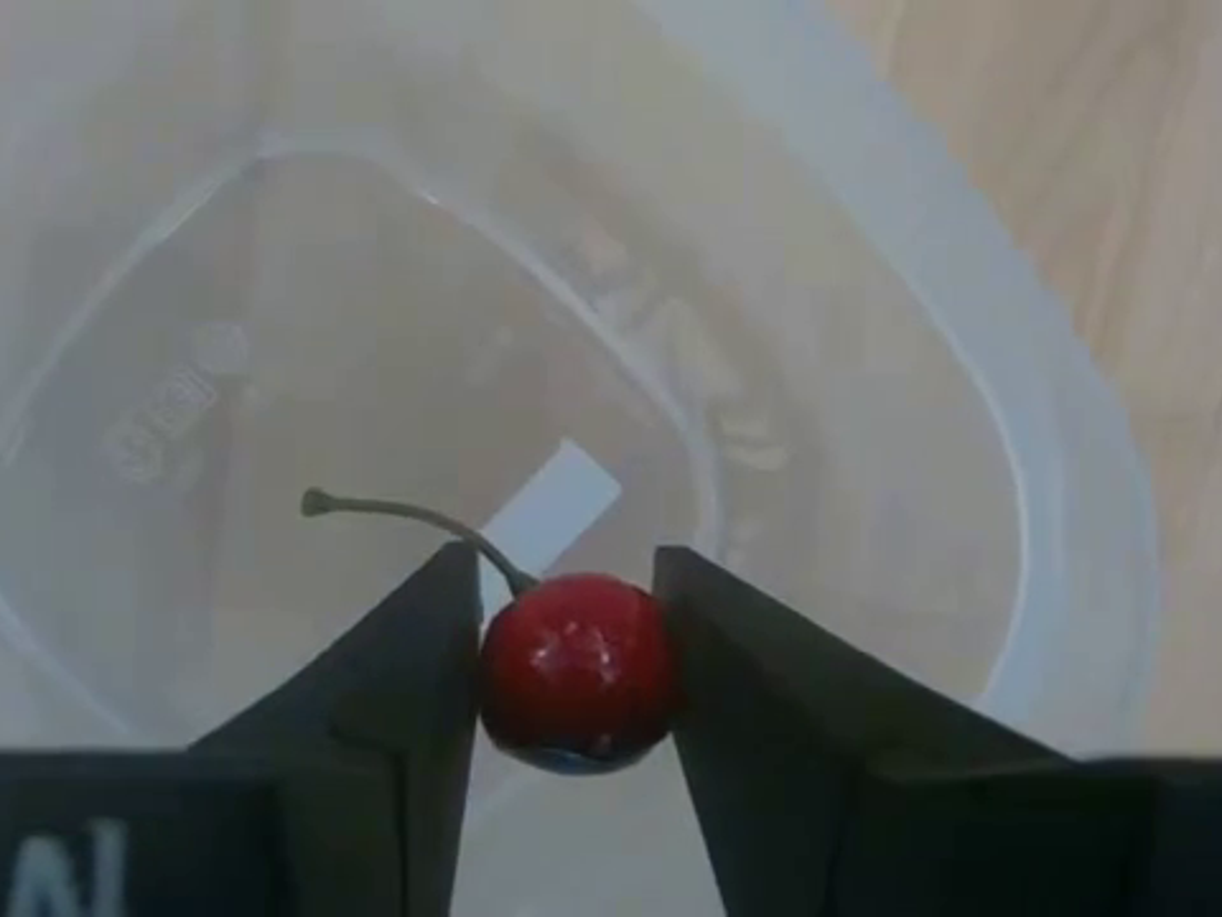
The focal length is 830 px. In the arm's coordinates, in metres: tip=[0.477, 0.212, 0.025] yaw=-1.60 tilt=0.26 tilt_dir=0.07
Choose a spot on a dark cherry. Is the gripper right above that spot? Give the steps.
Dark cherry: at (581, 673)
Going straight down, the gripper lands at: (581, 601)
Gap right in the picture ≈ -0.001 m
Gap up in the picture ≈ -0.001 m
Picture right, in the arm's axes = (cos(yaw), sin(yaw)) = (cos(-1.60), sin(-1.60)) = (-0.029, -1.000)
Picture up, in the arm's axes = (-sin(yaw), cos(yaw)) = (1.000, -0.029)
Move = gap right × picture right + gap up × picture up = -0.001 × (-0.029, -1.000) + (-0.001) × (1.000, -0.029) = (-0.001, 0.001) m
Goal = tip + move = (0.477, 0.212) + (-0.001, 0.001) = (0.476, 0.213) m
Length of the move = √((-0.001)² + 0.001²) = 0.001 m
Lined up (within 0.02 m)? 0.001 < 0.02, so yes
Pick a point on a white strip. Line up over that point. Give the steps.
White strip: at (568, 492)
Going straight down, the gripper lands at: (581, 601)
Gap right in the picture ≈ 0.000 m
Gap up in the picture ≈ 0.011 m
Picture right, in the arm's axes = (cos(yaw), sin(yaw)) = (cos(-1.60), sin(-1.60)) = (-0.029, -1.000)
Picture up, in the arm's axes = (-sin(yaw), cos(yaw)) = (1.000, -0.029)
Move = gap right × picture right + gap up × picture up = 0.000 × (-0.029, -1.000) + 0.011 × (1.000, -0.029) = (0.011, 0.000) m
Goal = tip + move = (0.477, 0.212) + (0.011, 0.000) = (0.488, 0.212) m
Length of the move = √(0.011² + 0.000²) = 0.011 m
Lined up already (within 0.02 m)? 0.011 < 0.02, so yes
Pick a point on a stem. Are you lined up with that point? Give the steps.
Stem: at (322, 500)
Going straight down, the gripper lands at: (581, 601)
Gap right in the picture ≈ -0.041 m
Gap up in the picture ≈ 0.009 m
Picture right, in the arm's axes = (cos(yaw), sin(yaw)) = (cos(-1.60), sin(-1.60)) = (-0.029, -1.000)
Picture up, in the arm's axes = (-sin(yaw), cos(yaw)) = (1.000, -0.029)
Move = gap right × picture right + gap up × picture up = -0.041 × (-0.029, -1.000) + 0.009 × (1.000, -0.029) = (0.010, 0.041) m
Goal = tip + move = (0.477, 0.212) + (0.010, 0.041) = (0.487, 0.253) m
Length of the move = √(0.010² + 0.041²) = 0.042 m
Lined up (within 0.02 m)? 0.042 ≥ 0.02, so no
